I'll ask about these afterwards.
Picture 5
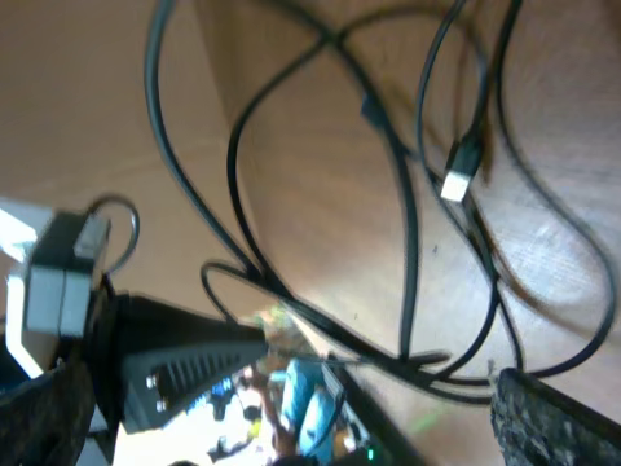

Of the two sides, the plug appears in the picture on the right.
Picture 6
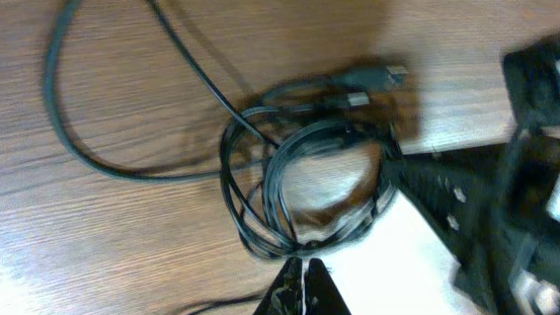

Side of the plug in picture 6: right.
